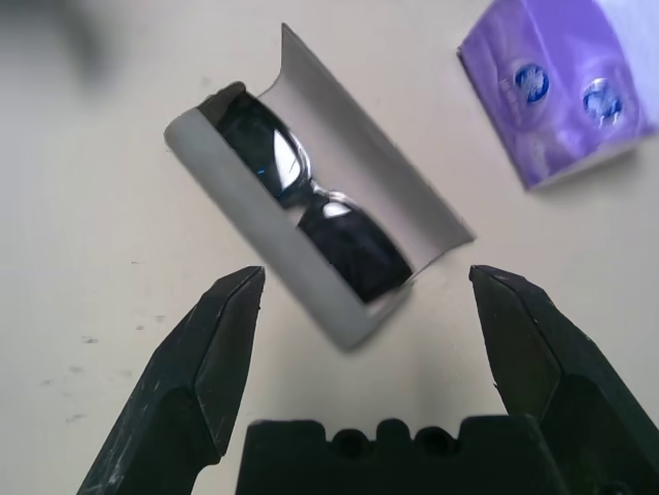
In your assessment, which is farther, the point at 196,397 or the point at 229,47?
the point at 229,47

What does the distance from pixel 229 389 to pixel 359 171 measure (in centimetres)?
17.9

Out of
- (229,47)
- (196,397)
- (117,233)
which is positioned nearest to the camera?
(196,397)

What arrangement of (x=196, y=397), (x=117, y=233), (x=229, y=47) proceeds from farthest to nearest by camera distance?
(x=229, y=47), (x=117, y=233), (x=196, y=397)

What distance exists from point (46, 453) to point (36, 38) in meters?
0.218

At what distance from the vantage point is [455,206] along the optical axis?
26.7 centimetres

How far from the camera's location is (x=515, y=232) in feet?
0.897

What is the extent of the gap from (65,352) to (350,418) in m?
0.146

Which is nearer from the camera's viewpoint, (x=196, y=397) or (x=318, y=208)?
(x=196, y=397)

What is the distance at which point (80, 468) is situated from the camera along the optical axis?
0.181 m

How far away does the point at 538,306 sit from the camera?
0.310 ft

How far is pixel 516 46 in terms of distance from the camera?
0.254 metres

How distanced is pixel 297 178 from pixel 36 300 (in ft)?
0.465

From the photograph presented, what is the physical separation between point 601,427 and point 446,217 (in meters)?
0.159

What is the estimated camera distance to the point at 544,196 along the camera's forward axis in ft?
0.944

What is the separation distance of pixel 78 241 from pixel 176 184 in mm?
57

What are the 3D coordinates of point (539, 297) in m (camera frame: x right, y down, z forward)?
(0.052, 0.012, 0.098)

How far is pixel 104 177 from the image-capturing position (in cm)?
21.6

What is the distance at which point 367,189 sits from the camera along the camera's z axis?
0.820ft

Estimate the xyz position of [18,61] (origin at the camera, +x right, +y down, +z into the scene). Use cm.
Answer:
(-16.9, -10.2, 22.1)

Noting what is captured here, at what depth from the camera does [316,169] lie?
24.7cm

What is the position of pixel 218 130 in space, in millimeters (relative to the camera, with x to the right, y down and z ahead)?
(-57, -63, 218)

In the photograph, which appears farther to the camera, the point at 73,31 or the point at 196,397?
the point at 73,31
